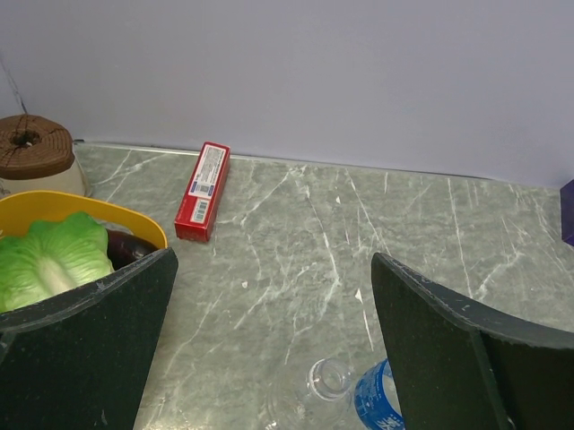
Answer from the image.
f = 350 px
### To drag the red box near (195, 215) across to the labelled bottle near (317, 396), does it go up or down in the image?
down

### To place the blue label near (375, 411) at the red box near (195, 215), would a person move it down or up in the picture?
up

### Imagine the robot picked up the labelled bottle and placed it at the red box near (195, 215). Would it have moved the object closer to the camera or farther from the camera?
farther

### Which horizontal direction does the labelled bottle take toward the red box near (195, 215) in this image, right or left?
left

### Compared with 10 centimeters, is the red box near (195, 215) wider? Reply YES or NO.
NO

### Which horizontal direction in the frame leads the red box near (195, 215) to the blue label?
right

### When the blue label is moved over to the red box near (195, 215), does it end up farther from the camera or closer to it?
farther

